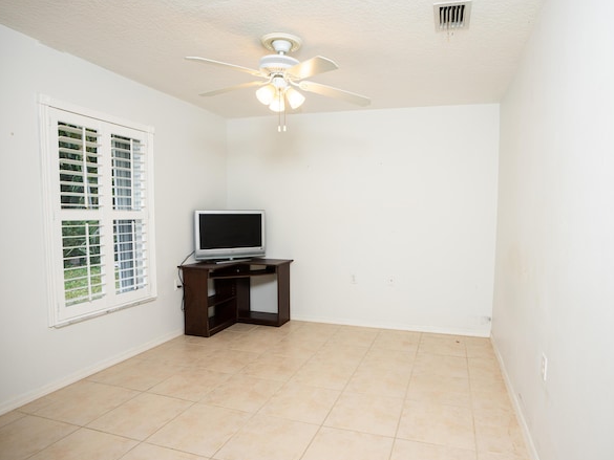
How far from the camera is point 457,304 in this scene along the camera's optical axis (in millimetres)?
4198

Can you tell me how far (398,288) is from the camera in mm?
4382

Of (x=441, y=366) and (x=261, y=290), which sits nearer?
(x=441, y=366)

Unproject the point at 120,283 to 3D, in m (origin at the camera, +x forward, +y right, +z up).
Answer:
(3.41, -1.62, -0.46)

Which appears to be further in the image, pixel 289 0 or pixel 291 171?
pixel 291 171

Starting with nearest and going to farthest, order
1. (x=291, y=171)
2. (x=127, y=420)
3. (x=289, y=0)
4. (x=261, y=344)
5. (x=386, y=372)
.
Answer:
(x=289, y=0), (x=127, y=420), (x=386, y=372), (x=261, y=344), (x=291, y=171)

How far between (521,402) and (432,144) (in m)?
2.71

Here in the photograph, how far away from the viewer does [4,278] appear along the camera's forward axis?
101 inches

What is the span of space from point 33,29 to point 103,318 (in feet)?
7.04

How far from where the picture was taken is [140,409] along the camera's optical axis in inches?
104

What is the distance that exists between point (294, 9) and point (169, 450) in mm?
2585

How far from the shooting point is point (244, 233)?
14.9 ft

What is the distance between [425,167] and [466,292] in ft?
4.72

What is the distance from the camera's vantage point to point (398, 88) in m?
3.59

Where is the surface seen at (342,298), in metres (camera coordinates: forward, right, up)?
(4.61, 0.43, -0.81)

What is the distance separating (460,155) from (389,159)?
2.44ft

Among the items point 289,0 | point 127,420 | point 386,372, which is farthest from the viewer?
point 386,372

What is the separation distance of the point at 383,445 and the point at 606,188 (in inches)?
69.1

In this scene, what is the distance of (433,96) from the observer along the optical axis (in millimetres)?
3839

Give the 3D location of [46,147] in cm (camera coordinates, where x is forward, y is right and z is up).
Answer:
(278, -182, 58)

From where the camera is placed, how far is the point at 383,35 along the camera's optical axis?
2.51 meters

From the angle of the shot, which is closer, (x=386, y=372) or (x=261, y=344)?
(x=386, y=372)

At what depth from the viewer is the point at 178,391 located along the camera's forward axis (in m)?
2.91
